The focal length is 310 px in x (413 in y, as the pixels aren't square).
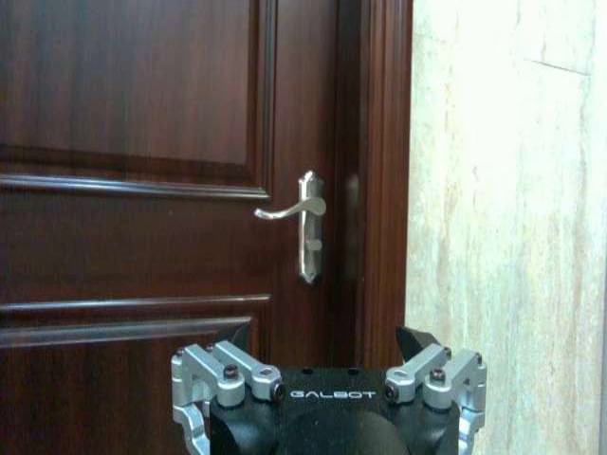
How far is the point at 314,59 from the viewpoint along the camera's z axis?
0.549 m

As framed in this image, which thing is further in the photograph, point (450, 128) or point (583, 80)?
point (583, 80)

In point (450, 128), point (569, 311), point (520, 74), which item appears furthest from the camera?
point (569, 311)

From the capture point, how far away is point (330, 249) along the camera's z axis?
0.549 meters

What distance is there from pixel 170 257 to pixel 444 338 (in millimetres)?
463

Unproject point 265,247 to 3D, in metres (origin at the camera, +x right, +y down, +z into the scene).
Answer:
(-0.075, 0.022, 0.527)

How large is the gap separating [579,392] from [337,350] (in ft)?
1.646

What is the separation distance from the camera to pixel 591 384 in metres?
0.621

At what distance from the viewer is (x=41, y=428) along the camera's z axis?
0.442 metres

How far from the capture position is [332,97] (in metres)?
0.559

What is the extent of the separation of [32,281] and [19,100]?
0.631 feet

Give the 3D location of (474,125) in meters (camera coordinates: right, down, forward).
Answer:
(0.286, -0.136, 0.530)

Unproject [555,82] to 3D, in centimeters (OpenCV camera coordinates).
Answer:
(46.9, -21.1, 58.4)

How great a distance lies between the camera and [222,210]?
1.663 ft

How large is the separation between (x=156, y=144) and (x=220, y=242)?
150 millimetres

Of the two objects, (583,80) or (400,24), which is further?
(583,80)

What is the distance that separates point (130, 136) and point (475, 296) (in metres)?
0.601

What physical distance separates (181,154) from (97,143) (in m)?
0.118

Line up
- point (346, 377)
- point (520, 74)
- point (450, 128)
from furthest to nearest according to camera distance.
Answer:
point (520, 74)
point (450, 128)
point (346, 377)

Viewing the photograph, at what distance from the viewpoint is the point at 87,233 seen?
0.453m

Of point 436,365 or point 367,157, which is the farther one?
point 367,157

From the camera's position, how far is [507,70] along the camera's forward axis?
0.550 metres

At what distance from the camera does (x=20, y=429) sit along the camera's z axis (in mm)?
435
